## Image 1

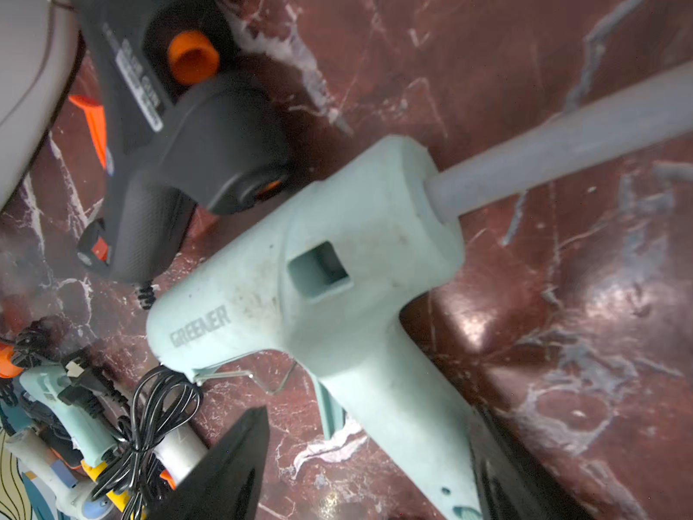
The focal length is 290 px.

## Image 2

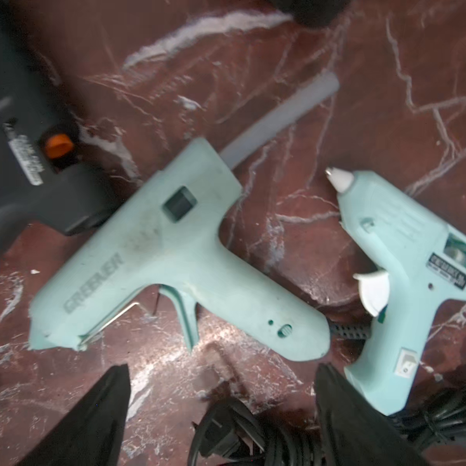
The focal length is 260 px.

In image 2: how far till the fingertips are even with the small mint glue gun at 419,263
0.067 meters
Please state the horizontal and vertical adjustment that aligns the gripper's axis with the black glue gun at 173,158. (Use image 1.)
Left: 0.068 meters, up: 0.071 meters
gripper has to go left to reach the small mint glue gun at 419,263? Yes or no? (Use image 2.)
No
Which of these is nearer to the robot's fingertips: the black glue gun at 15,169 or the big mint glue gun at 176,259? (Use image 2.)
The big mint glue gun
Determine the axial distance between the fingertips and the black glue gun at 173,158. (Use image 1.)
0.042 meters
